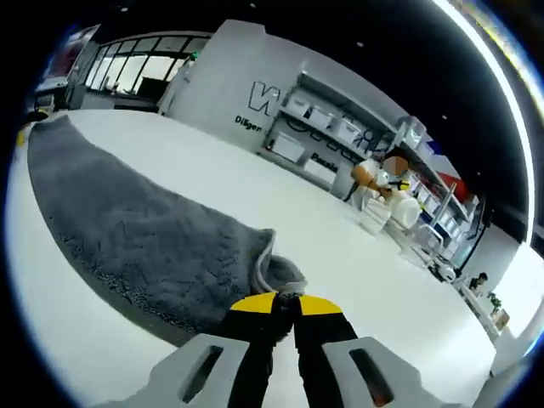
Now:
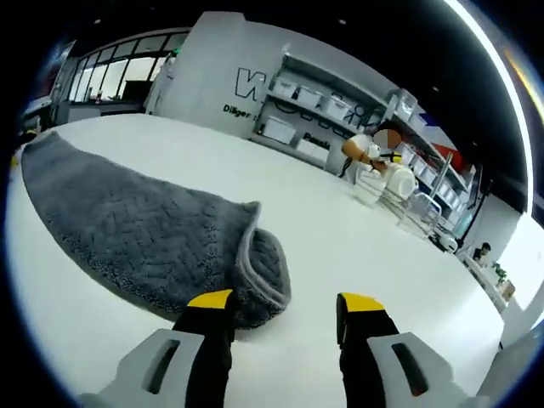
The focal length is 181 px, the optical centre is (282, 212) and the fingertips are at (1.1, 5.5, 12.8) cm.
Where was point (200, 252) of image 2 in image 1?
[220, 272]
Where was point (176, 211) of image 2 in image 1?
[191, 230]
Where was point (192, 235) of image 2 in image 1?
[209, 258]
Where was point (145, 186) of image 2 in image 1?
[157, 196]
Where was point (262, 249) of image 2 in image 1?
[278, 276]
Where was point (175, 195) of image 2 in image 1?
[189, 211]
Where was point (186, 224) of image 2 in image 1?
[202, 246]
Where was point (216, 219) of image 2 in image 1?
[235, 242]
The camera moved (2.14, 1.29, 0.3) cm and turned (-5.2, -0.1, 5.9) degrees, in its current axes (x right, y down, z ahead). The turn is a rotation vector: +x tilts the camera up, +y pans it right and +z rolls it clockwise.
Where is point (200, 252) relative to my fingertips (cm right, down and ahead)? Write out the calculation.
Match in image 1: (220, 272)
Lens distortion: too large to triangulate
Depth by eye ≈ 14.7 cm
Right of the camera ≈ -7.4 cm
Down from the camera ≈ 3.5 cm
Offset = (right, down, depth) − fingertips = (-7.4, 3.5, 14.7) − (1.1, 5.5, 12.8) = (-8.5, -2.0, 1.9) cm
Is that point where the fingertips would close? no
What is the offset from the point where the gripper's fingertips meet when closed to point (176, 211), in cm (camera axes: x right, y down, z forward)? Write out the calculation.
Match in image 1: (191, 230)
Lens distortion: too large to triangulate
Depth by eye ≈ 18.5 cm
Right of the camera ≈ -12.3 cm
Down from the camera ≈ -0.1 cm
Offset = (right, down, depth) − fingertips = (-12.3, -0.1, 18.5) − (1.1, 5.5, 12.8) = (-13.4, -5.6, 5.7) cm
Is that point where the fingertips would close? no
